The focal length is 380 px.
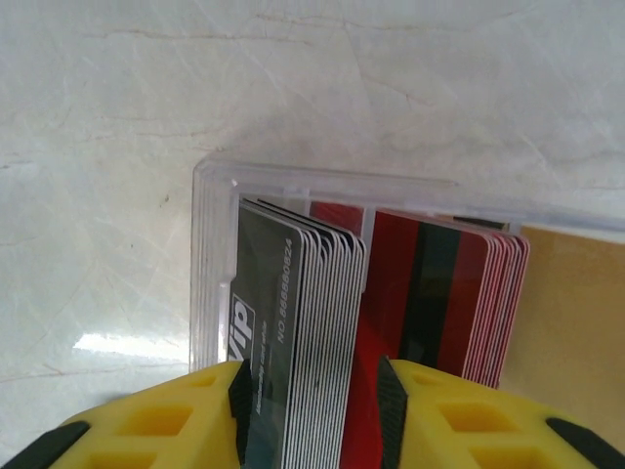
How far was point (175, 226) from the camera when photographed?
0.456 ft

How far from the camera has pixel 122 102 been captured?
5.04 inches

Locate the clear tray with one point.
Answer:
[208, 254]

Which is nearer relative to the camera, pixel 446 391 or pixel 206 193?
pixel 446 391

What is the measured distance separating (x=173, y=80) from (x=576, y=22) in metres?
0.14

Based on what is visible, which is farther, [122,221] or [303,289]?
[122,221]

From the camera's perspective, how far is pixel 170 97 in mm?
129

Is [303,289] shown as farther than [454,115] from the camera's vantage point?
No

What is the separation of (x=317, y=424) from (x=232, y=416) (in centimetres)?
2.2

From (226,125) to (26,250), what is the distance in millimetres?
85

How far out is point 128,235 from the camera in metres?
0.14

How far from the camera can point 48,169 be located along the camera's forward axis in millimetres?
131

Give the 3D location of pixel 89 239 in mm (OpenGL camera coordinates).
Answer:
(-79, -1, -138)

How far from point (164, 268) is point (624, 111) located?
181 millimetres

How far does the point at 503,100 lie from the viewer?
0.451 ft

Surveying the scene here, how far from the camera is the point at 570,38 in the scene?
0.13 m

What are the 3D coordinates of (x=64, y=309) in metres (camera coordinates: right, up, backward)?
(-0.091, -0.028, -0.143)

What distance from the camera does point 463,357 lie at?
96mm

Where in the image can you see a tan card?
[576, 313]

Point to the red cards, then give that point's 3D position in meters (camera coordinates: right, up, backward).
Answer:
(444, 292), at (0.034, -0.014, -0.096)
